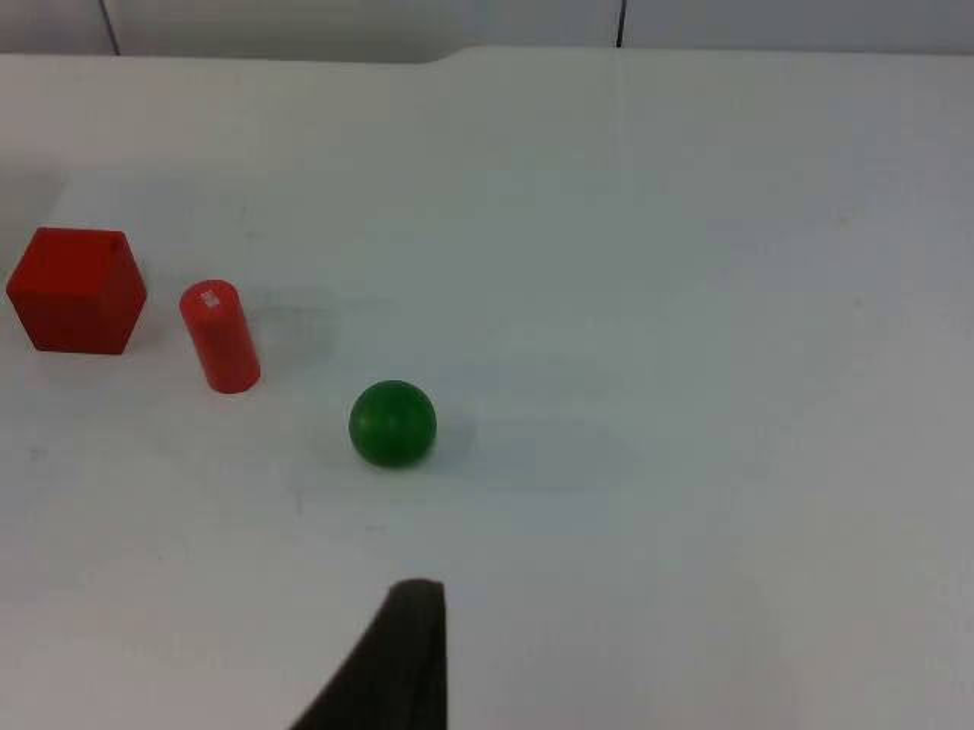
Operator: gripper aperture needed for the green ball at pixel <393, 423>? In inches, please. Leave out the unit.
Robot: 1.7
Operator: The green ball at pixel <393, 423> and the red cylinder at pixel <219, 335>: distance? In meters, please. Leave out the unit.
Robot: 0.101
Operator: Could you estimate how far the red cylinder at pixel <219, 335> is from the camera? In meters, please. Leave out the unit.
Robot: 0.469
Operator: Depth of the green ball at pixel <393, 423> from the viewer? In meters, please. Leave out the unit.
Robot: 0.450
